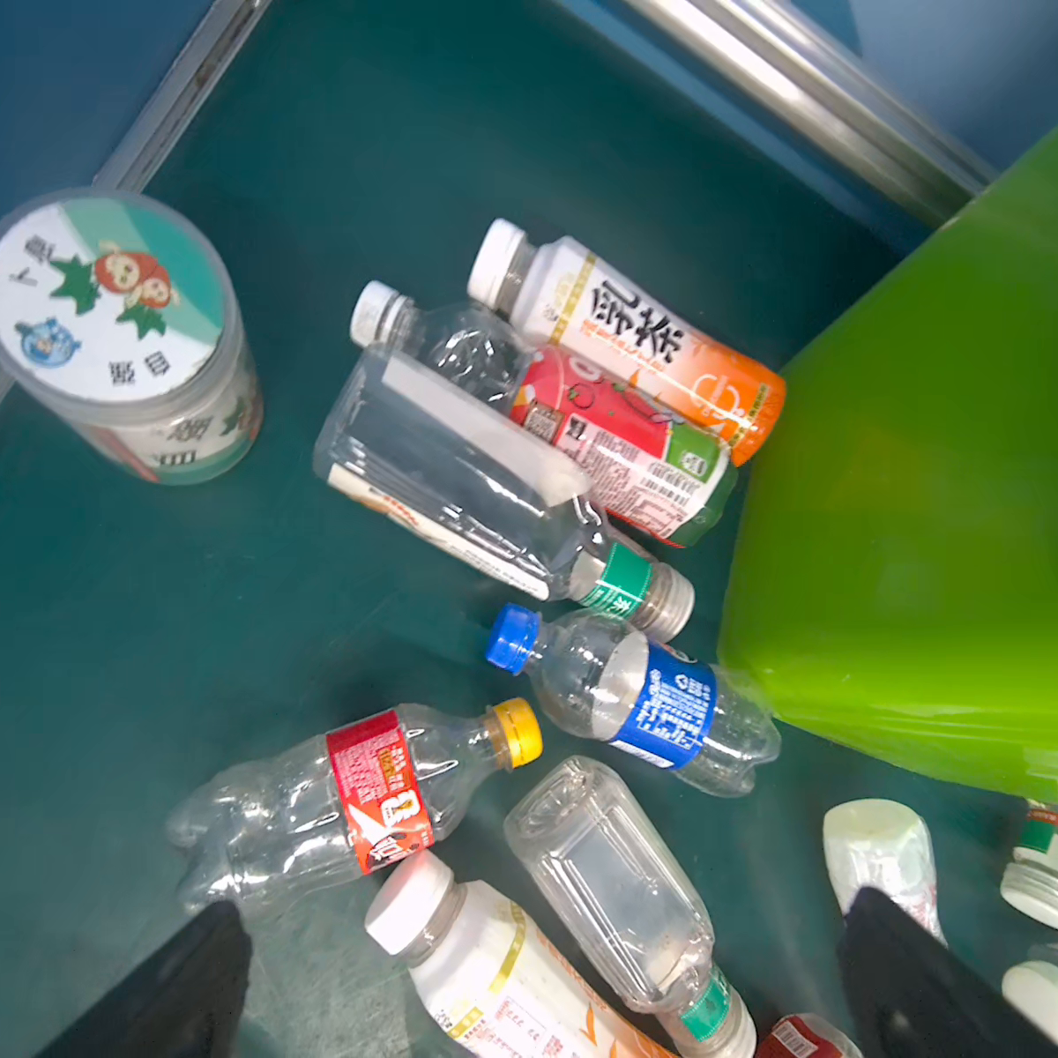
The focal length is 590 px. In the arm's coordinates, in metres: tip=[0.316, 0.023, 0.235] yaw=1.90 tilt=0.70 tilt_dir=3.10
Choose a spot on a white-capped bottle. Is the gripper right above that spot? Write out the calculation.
White-capped bottle: at (507, 997)
Spot straight below the gripper: (417, 780)
Error right in the image ≈ 0.040 m
Error up in the image ≈ -0.083 m
Image right, in the arm's axes = (cos(yaw), sin(yaw)) = (cos(1.90), sin(1.90)) = (-0.323, 0.946)
Image up, in the arm's axes = (-sin(yaw), cos(yaw)) = (-0.946, -0.323)
Move = error right * image right + error up * image up = 0.040 * (-0.323, 0.946) + (-0.083) * (-0.946, -0.323) = (0.066, 0.065) m
Goal = tip + move = (0.316, 0.023) + (0.066, 0.065) = (0.382, 0.088) m
Distance to move = sqrt(0.066^2 + 0.065^2) = 0.093 m
Lined up (within 0.02 m)? 0.093 >= 0.02, so no
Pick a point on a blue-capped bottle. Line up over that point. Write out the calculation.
Blue-capped bottle: at (624, 692)
Spot straight below the gripper: (417, 780)
Error right in the image ≈ 0.096 m
Error up in the image ≈ 0.033 m
Image right, in the arm's axes = (cos(yaw), sin(yaw)) = (cos(1.90), sin(1.90)) = (-0.323, 0.946)
Image up, in the arm's axes = (-sin(yaw), cos(yaw)) = (-0.946, -0.323)
Move = error right * image right + error up * image up = 0.096 * (-0.323, 0.946) + 0.033 * (-0.946, -0.323) = (-0.062, 0.080) m
Goal = tip + move = (0.316, 0.023) + (-0.062, 0.080) = (0.254, 0.103) m
Distance to move = sqrt((-0.062)^2 + 0.080^2) = 0.101 m
Lined up to begin with (within 0.02 m)? 0.101 >= 0.02, so no
